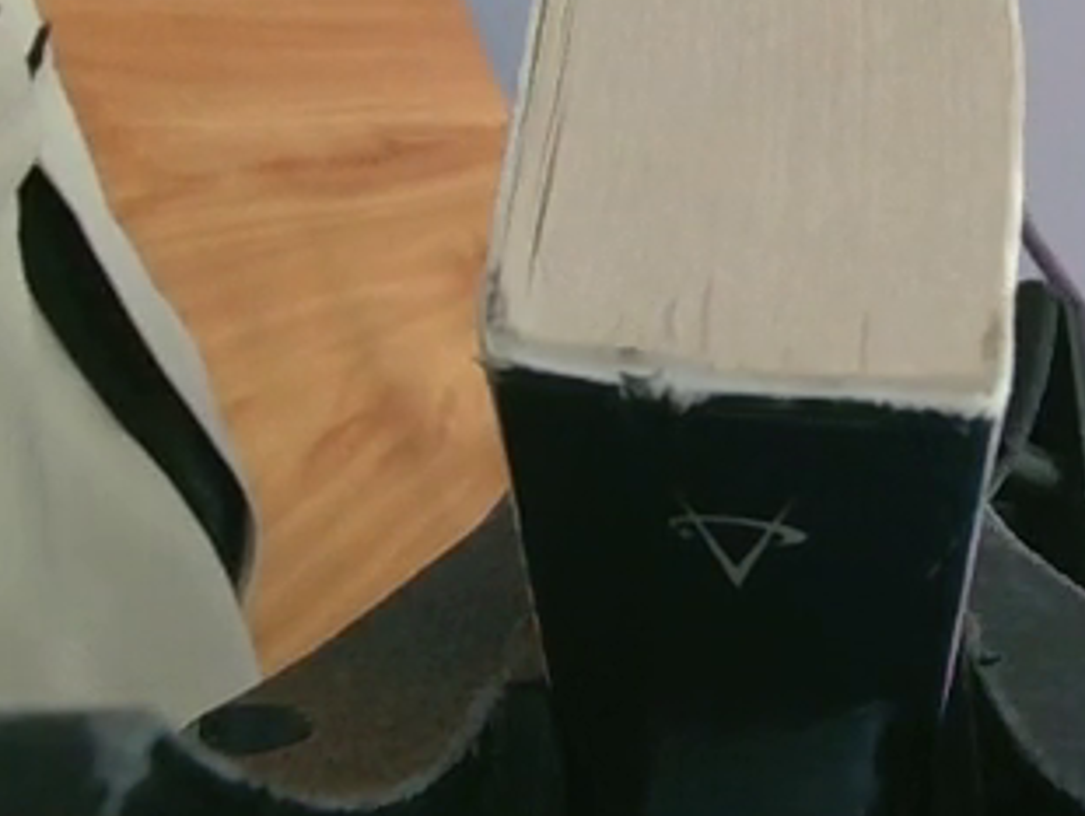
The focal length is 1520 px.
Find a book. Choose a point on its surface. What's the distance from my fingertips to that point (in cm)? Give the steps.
Where the fingertips would meet: pixel (752, 438), depth ≈ 14.9 cm
Book: pixel (754, 225), depth ≈ 6.6 cm
Forward = object depth − fingertip depth = 6.6 − 14.9 = -8.3 cm
Right of the fingertips ≈ 0.1 cm
Down from the fingertips ≈ -1.9 cm
Distance = √(forward² + right² + down²) = √((-8.3)² + 0.1² + (-1.9)²) = 8.5 cm
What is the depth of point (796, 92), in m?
0.069
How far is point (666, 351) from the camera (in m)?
0.063
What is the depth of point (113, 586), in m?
0.331
